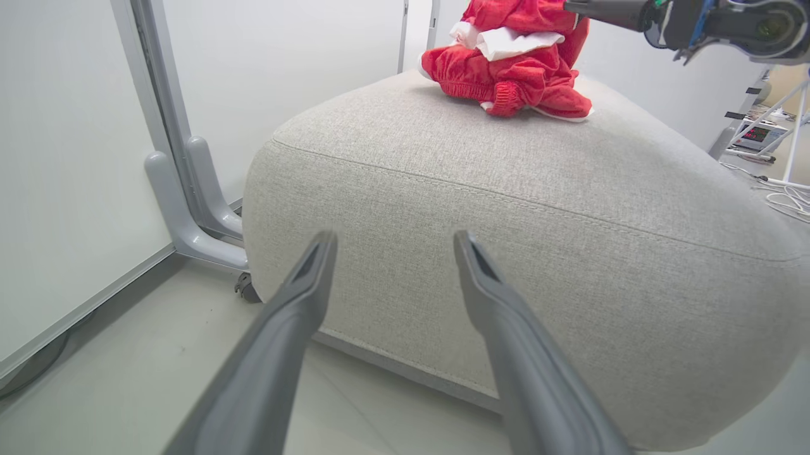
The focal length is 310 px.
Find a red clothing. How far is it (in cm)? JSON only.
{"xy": [527, 79], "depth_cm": 30.7}
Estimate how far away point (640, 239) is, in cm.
23.0
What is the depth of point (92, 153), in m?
0.39
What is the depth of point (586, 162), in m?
0.27
